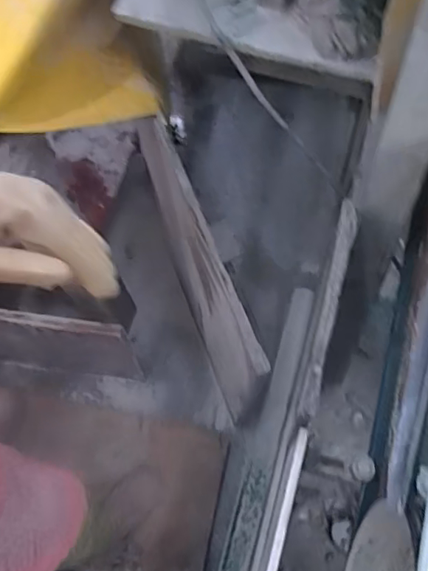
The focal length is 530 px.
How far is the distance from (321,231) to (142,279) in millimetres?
469

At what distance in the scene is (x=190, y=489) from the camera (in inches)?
43.76

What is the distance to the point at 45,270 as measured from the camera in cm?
33.4

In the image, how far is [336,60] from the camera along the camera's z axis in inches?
26.29

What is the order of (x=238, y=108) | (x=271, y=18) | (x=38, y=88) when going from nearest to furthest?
(x=38, y=88) → (x=271, y=18) → (x=238, y=108)

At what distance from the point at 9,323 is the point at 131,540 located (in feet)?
1.770

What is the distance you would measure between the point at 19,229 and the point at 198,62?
127.0 centimetres

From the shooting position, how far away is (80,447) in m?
1.167

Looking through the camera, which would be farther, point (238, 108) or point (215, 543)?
point (238, 108)

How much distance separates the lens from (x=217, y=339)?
98.6 centimetres

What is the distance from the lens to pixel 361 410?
1207 mm

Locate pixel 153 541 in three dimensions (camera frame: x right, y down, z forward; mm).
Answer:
(-122, 526, 1113)

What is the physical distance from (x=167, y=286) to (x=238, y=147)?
443 millimetres

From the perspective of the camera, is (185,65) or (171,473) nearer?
(171,473)

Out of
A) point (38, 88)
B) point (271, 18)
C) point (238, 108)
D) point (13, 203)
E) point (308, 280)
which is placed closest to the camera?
point (13, 203)

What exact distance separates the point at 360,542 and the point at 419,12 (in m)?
0.617

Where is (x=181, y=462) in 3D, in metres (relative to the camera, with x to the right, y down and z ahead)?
(-0.067, 0.365, 1.109)

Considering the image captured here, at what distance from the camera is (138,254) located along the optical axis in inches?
53.33

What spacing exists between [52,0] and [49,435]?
895 mm

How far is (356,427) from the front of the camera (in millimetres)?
1196

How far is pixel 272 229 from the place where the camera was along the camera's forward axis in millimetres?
1337

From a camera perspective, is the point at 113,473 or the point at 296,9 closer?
the point at 296,9

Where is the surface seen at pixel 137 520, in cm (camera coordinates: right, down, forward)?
(-15.6, 48.3, 111.5)
